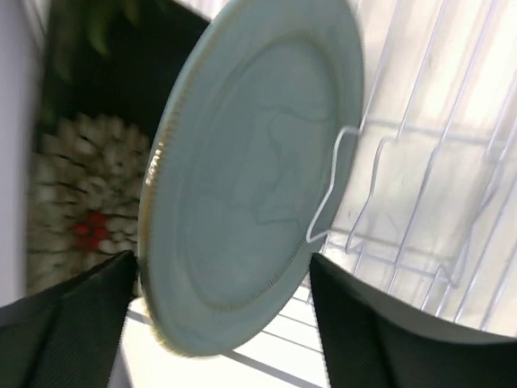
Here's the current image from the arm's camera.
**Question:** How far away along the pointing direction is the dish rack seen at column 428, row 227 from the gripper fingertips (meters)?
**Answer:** 0.102

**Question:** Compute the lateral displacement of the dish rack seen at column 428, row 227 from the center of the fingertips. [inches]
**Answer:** right 6.7

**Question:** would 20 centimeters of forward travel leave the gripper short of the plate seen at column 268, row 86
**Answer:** No

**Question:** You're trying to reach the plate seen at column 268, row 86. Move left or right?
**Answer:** right

